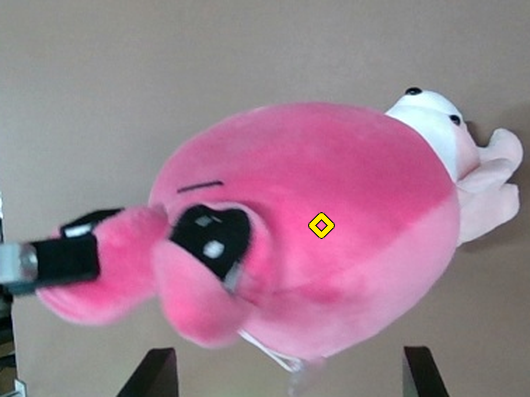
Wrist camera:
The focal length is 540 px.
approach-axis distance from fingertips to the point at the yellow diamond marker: 8.3 centimetres.
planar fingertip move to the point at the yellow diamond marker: Right 1.0 centimetres, up 2.6 centimetres.
